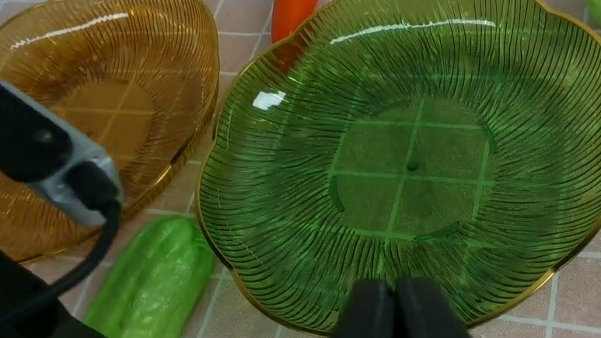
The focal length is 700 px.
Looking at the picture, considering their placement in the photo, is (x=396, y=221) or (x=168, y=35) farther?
(x=168, y=35)

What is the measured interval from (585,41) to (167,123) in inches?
11.42

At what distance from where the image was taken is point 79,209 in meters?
0.34

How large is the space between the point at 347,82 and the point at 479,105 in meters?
0.09

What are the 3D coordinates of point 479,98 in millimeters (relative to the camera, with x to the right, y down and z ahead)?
(113, -45, 438)

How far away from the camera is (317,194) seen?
441mm

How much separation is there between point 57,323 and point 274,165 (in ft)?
0.57

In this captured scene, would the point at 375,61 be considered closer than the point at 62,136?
No

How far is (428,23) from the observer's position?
1.521 feet

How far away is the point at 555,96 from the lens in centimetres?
41.2

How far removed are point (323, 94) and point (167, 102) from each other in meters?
0.12

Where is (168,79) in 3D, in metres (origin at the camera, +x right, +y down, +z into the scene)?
(-0.098, -0.067, 0.540)

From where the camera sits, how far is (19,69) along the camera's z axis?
1.887 feet

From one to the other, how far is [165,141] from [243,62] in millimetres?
83

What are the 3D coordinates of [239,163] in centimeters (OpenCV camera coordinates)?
(-3.8, -0.3, 44.3)

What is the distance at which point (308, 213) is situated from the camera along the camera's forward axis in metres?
0.44

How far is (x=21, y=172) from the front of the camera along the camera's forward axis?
0.31 m

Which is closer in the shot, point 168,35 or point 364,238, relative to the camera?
point 364,238

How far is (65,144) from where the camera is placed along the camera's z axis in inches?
12.59

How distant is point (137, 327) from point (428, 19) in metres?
0.26

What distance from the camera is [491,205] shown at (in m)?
0.39
